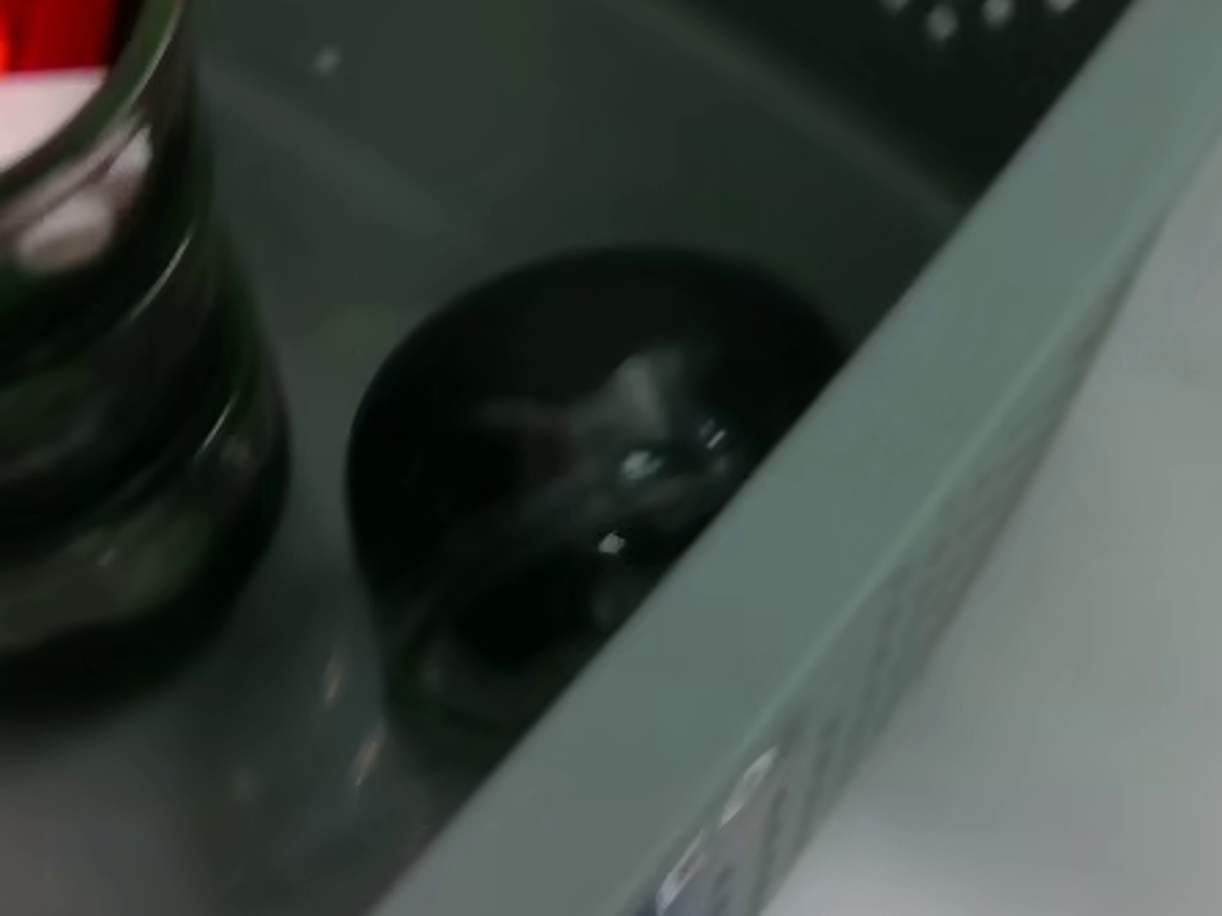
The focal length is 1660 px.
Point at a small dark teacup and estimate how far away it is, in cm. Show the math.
Pixel: (586, 466)
Edge pixels: (381, 635), (709, 257)
Size in pixels = √((709 - 381)² + (635 - 257)²) = 500 px
Real size ≈ 6.5 cm
Distance from the camera = focal length × real size / size in pixels = 1660 × 6.5 / 500 = 21.6 cm
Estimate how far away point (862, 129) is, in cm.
31.8
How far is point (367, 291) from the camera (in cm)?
29.6
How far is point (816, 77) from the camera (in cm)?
32.0
